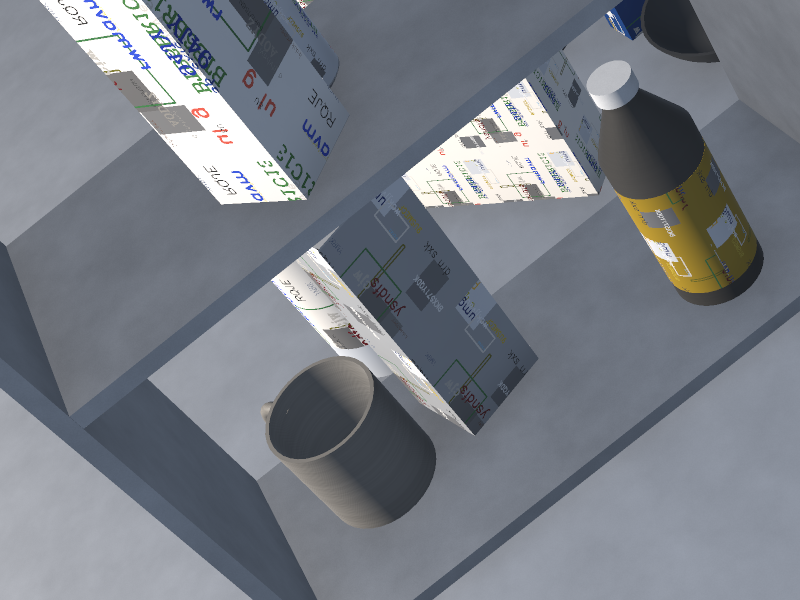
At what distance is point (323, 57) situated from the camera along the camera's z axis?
874 mm

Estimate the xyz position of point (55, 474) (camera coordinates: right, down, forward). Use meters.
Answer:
(-0.305, 0.154, 1.310)

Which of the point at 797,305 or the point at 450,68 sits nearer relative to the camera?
the point at 450,68

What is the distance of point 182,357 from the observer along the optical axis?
1.321m

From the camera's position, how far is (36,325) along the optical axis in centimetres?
89.0

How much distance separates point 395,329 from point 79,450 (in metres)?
0.246

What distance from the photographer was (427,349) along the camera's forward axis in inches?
39.88

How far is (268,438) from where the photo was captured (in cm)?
104.0

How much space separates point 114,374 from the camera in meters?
0.820

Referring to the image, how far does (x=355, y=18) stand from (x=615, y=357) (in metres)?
0.309

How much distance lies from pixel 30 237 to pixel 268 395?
32.6 cm

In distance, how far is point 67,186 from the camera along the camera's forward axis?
1.609m

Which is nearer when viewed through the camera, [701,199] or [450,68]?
[450,68]

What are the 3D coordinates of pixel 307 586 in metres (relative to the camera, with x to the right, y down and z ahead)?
(-0.066, 0.203, 1.051)

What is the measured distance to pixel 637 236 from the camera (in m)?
1.110

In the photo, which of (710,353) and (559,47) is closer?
(559,47)

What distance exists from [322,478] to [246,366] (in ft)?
0.881
